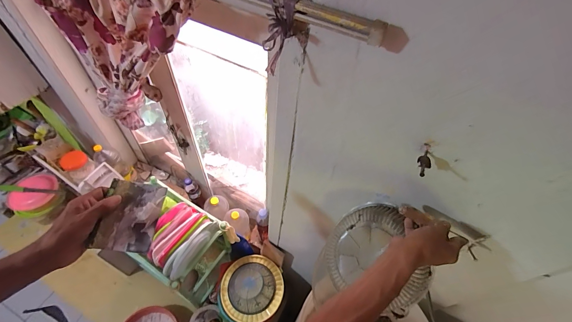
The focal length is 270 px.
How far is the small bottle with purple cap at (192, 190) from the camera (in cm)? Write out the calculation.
Edges: (186, 178), (197, 198)
Real span ~ 11.2 cm
Span in the image = sqrt((197 - 186)**2 + (198 - 178)**2) = 23 px
Distance from the camera = focal length * real span / span in the image = 270 * 11.2 / 23 = 131.5 cm
